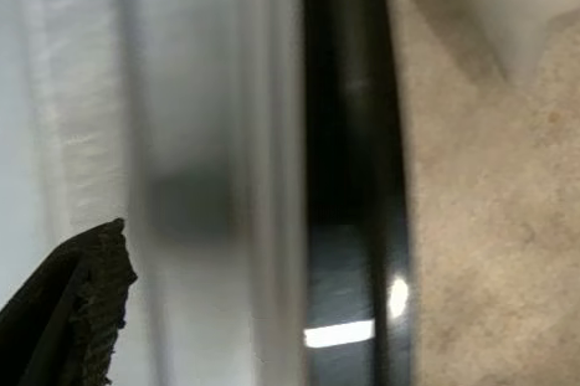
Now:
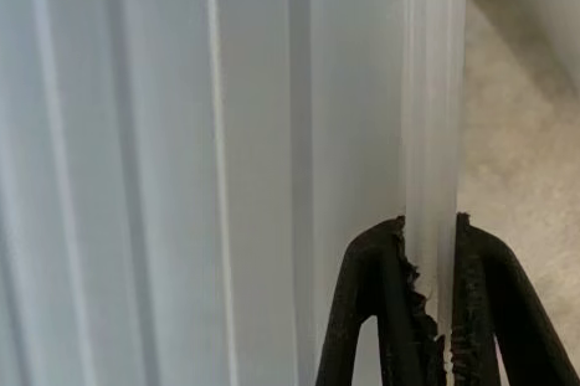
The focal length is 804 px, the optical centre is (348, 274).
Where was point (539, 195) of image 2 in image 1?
[463, 183]
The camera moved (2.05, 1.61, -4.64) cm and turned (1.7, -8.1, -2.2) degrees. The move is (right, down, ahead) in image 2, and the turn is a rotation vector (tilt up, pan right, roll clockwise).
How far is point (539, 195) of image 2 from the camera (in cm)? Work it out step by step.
Same point in image 1: (463, 183)
Lens distortion: small
Without the rotation = (463, 183) rotated by (-1.7, 8.1, 2.2) degrees = (585, 211)
Parallax in x = 585 - 539 = 46 px
Pixels from centre = 585 - 348 = 237 px
Depth = (focal length * move right - pixels from centre * move ahead) / parallax = (804 * 2.05 - 237 * (-4.64)) / 46 = (1648.2 - (-1099.68)) / 46 = 2747.88 / 46 = 59.7 cm
